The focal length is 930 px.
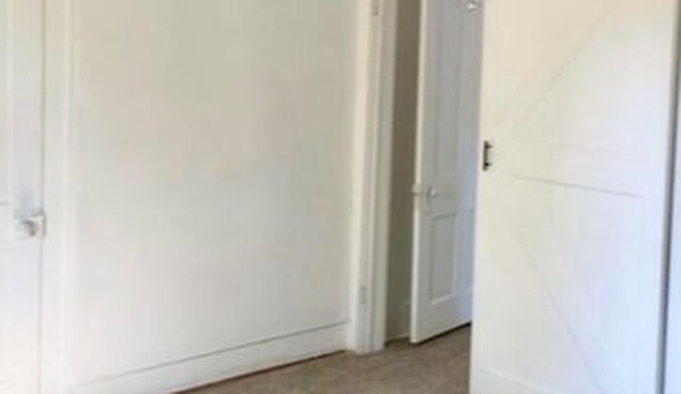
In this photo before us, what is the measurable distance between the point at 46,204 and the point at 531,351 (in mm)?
2109

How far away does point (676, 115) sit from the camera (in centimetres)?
342

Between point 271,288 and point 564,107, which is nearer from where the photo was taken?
point 564,107

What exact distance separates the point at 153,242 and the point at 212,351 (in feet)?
2.09

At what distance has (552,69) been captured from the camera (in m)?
3.76

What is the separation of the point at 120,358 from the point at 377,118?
1.72m

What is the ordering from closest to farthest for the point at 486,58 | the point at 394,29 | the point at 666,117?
the point at 666,117, the point at 486,58, the point at 394,29

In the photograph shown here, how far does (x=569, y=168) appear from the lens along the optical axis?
12.3 feet

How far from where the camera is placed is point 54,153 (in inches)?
151

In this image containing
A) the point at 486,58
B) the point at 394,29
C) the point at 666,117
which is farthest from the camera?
the point at 394,29

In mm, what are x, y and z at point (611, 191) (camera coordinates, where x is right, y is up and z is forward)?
(1058, 22, 3610)

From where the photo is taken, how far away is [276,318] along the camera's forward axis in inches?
186

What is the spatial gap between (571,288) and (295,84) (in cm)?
167

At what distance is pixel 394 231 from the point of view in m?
5.20

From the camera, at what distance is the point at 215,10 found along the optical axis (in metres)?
4.23

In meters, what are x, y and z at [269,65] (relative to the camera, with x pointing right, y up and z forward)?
(-0.34, 0.63, 4.46)

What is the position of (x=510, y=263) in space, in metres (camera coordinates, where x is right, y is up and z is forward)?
(0.74, -0.29, 4.03)

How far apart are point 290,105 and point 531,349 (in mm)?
1630

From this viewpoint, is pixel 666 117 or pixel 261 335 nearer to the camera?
pixel 666 117

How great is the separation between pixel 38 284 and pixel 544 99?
7.22 ft

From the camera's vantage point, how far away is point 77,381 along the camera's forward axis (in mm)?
4051

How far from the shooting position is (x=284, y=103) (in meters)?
4.55

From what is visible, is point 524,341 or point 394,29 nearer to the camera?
point 524,341
